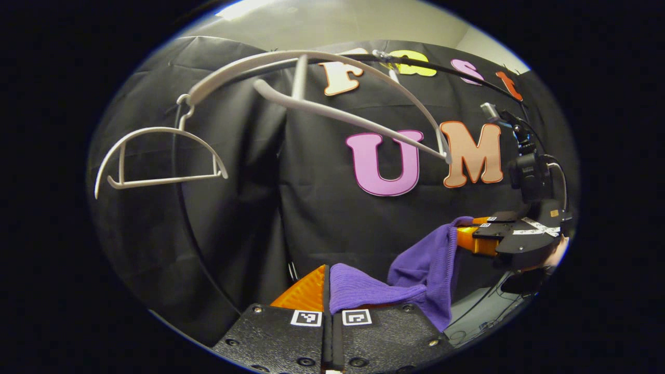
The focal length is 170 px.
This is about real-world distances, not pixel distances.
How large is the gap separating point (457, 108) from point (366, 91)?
0.394 meters

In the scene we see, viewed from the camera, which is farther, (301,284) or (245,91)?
(245,91)

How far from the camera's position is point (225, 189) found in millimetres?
466

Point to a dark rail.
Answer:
(446, 70)

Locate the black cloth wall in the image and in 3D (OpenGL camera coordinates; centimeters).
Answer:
(234, 208), at (-33.1, -7.3, -48.9)

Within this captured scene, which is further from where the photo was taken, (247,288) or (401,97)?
(401,97)

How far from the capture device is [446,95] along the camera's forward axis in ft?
1.483

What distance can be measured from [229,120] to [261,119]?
0.549ft

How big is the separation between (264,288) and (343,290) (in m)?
0.629

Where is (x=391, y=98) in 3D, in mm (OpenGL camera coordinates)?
(239, 417, -545)

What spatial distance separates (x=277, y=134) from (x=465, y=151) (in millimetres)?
794

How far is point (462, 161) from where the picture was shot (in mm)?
467

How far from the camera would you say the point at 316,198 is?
0.687 meters

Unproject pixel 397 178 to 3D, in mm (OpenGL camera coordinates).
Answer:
(240, 47, -572)

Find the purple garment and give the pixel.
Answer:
[415,275]

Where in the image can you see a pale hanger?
(332, 98)

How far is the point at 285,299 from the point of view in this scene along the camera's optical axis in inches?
3.14

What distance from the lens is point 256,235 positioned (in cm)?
55.9

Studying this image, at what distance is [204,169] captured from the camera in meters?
0.402

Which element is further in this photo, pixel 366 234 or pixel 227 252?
pixel 366 234

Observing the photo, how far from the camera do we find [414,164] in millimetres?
537
